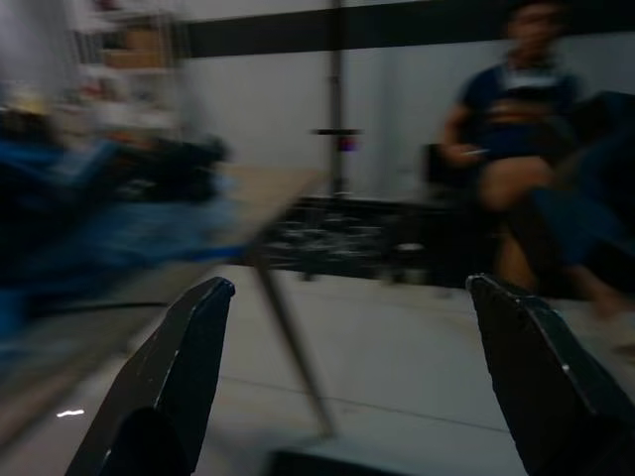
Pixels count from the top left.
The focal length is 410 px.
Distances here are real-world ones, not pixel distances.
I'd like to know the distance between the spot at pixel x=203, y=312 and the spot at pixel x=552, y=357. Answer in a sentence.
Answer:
As the crow flies, the spot at pixel x=203, y=312 to the spot at pixel x=552, y=357 is 2.7 in.
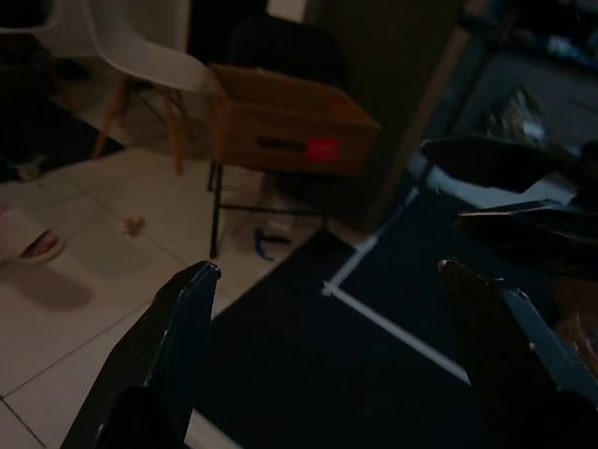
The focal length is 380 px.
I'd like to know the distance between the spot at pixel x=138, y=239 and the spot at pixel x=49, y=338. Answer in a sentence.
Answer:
As the crow flies, the spot at pixel x=138, y=239 to the spot at pixel x=49, y=338 is 15.1 in.
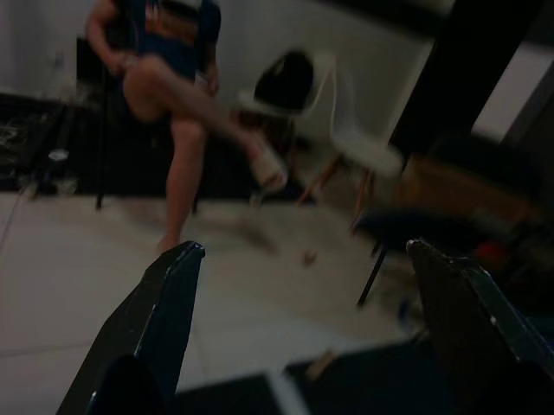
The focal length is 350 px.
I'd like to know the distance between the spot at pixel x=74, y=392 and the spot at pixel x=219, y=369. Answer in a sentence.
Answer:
As the crow flies, the spot at pixel x=74, y=392 to the spot at pixel x=219, y=369 is 38.2 in.
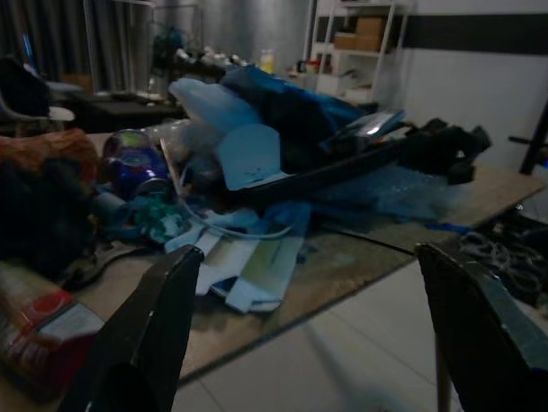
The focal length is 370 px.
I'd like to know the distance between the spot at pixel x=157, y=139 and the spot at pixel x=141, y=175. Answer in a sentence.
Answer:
As the crow flies, the spot at pixel x=157, y=139 to the spot at pixel x=141, y=175 is 3.7 in.
